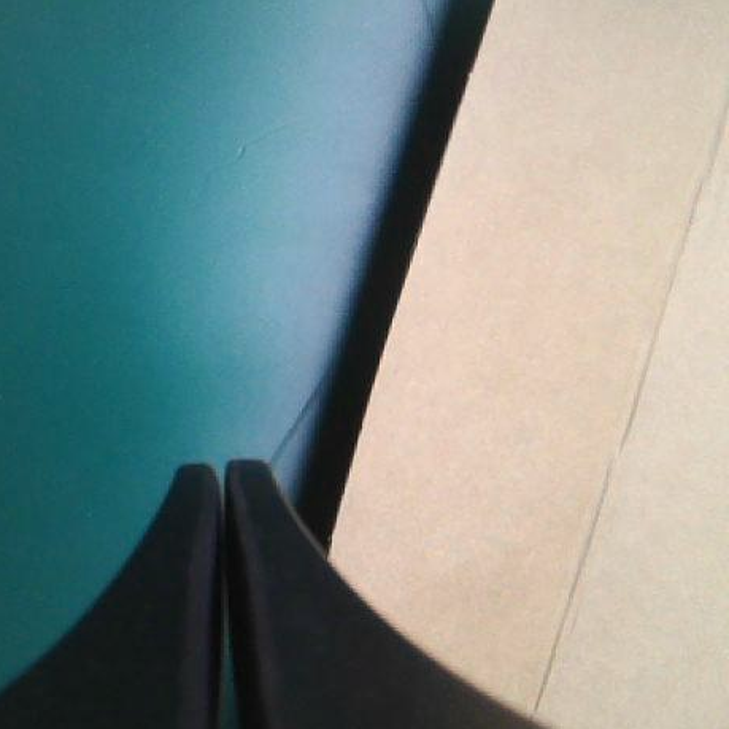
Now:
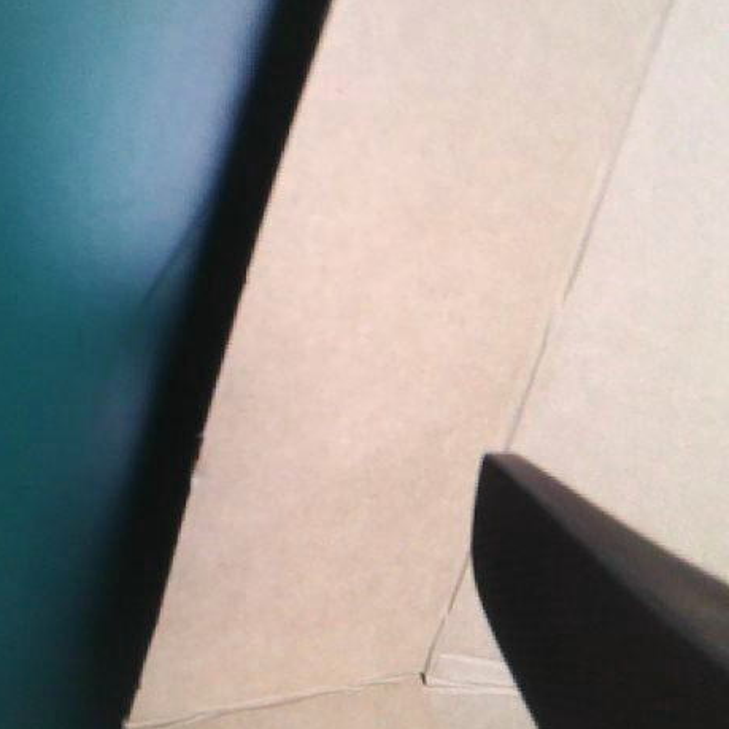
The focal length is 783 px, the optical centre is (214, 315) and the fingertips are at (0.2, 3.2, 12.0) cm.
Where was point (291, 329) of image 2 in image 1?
[396, 463]
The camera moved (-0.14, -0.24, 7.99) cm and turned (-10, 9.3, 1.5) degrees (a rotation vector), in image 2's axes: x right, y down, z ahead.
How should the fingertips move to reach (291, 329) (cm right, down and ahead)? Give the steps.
In image 1: (396, 463)
Lens distortion: small
Corrected for the turn = (396, 463) rotated by (10, -9.3, -1.5) degrees = (265, 320)
Disparity in x = 265 − 291 = -26 px
Pixels from centre = 265 − 214 = 51 px
Depth = (focal length × move right − pixels from centre × move ahead) / disparity = (783 × (-0.14) − 51 × 7.99) / (-26) = (-109.62 − 407.49) / (-26) = -517.11 / (-26) = 19.9 cm
Right of the camera = (x − centre x) × depth / focal length = (291 − 214) × 19.9 / 783 = 2.0 cm
Down from the camera = (y − centre y) × depth / focal length = (329 − 315) × 19.9 / 783 = 0.4 cm
From the fingertips = (right, down, depth) − fingertips = (2.0, 0.4, 19.9) − (0.2, 3.2, 12.0) = (1.8, -2.8, 7.9) cm
Would closing now pinch that exact spot? no
